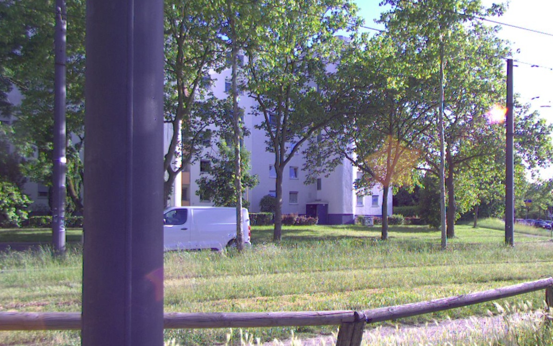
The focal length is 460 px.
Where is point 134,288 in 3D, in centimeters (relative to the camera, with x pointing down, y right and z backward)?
(190, -239, -791)

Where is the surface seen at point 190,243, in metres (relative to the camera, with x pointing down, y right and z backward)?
(2.46, -3.07, -16.77)

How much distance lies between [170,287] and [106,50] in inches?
255

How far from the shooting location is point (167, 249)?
560 inches

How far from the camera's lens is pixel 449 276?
978 cm

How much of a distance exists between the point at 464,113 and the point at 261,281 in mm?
25650

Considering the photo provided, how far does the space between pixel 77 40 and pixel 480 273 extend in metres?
10.2

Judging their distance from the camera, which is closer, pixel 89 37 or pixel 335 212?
pixel 89 37

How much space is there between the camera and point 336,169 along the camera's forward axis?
51481 mm

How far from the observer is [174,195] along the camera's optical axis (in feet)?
136

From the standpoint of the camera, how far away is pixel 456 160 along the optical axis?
4013cm

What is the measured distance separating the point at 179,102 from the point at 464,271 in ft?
50.3

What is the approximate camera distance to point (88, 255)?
429 inches

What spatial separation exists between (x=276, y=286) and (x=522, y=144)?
104ft

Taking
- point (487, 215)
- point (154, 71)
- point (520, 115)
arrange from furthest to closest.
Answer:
1. point (487, 215)
2. point (520, 115)
3. point (154, 71)

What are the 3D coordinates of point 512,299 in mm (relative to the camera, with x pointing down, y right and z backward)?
(1966, 3825, -7165)

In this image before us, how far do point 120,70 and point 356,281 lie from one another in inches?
310

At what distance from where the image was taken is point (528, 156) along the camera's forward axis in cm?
3354

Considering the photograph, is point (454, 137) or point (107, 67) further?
point (454, 137)

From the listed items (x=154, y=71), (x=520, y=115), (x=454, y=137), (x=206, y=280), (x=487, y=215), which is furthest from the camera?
(x=487, y=215)

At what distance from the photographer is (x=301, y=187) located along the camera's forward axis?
53.7 metres

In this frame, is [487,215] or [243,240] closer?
[243,240]

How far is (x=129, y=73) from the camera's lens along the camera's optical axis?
6.32ft
